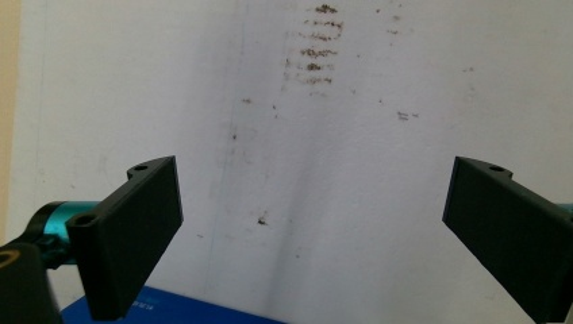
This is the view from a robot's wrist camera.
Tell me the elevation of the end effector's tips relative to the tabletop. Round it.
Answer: Around 13 cm.
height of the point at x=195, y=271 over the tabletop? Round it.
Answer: Around 0 cm.
